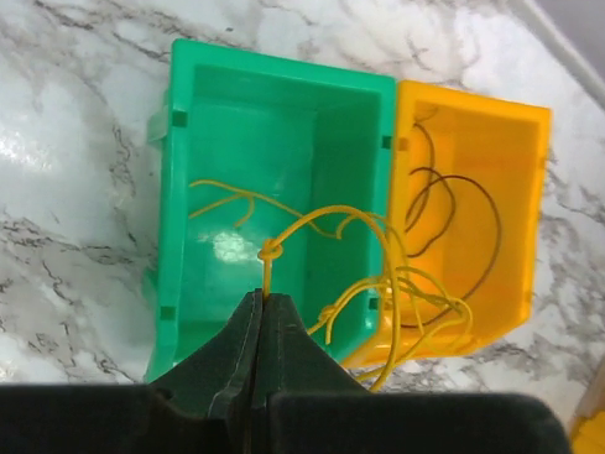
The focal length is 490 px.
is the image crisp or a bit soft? A bit soft
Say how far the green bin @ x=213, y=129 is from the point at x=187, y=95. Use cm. 8.3
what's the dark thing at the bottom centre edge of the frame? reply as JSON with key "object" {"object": "gripper"}
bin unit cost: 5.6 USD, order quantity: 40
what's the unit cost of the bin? The bin's unit cost is 5.6 USD.
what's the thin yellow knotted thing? It looks like a piece of yellow cord or string tied with knots.
